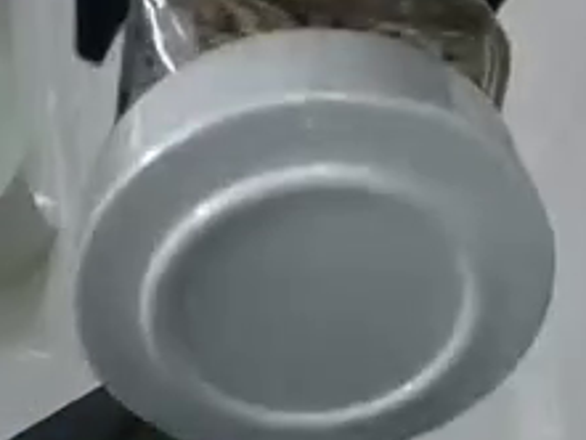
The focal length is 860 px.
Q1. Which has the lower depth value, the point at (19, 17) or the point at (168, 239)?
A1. The point at (168, 239) is the nearer one.

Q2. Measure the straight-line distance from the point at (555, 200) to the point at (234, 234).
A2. Around 31.4 cm.

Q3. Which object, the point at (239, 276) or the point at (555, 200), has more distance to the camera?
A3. Farther: the point at (555, 200)

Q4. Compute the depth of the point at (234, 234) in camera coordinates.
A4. Looks like 7.2 cm.

